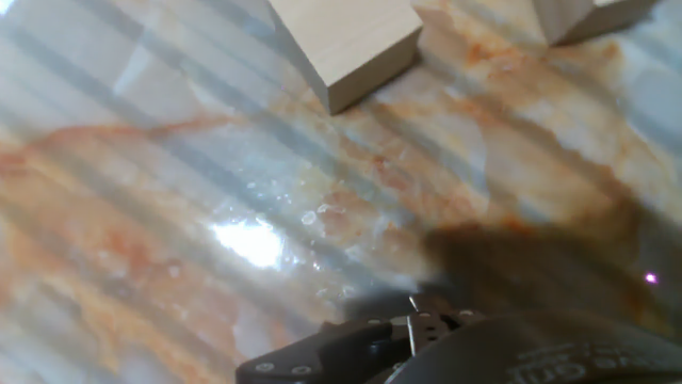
distance from camera to point column 514, row 83 (centimetres) = 30.6
distance from camera to point column 168, row 163 (centimetres) = 29.7
distance from camera to point column 70, row 174 (centimetres) = 29.5
distance from camera to point column 254, row 117 (centimetres) = 30.1
distance from camera to point column 423, row 189 (centimetres) = 30.0
